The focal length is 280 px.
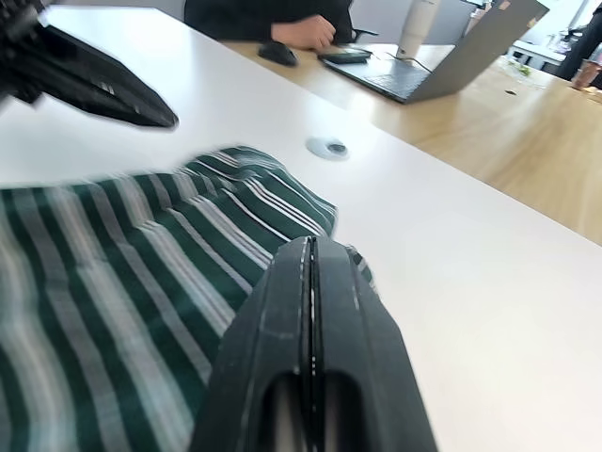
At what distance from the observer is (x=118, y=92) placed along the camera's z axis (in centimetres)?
16.4

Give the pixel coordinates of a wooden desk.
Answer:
(488, 133)

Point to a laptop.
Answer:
[442,67]

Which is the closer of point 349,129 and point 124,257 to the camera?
point 124,257

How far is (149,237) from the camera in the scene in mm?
185

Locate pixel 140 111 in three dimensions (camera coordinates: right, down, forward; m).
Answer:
(-0.096, -0.073, 0.167)

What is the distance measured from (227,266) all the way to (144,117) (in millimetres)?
99

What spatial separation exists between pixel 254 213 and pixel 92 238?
0.332 ft

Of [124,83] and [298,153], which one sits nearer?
[124,83]

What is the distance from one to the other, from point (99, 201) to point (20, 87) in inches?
3.08

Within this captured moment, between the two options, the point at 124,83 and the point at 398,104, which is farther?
the point at 398,104

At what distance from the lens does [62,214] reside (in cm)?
17.8

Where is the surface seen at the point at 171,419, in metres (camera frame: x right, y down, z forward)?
(-0.061, 0.083, 0.130)

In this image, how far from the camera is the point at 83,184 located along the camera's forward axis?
19.1 centimetres

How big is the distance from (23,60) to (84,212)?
90 mm

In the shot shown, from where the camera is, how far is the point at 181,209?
0.663 ft

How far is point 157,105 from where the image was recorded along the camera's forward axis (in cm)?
17.1

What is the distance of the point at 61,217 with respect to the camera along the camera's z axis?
177mm

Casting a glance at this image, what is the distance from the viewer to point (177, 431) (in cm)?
12.8
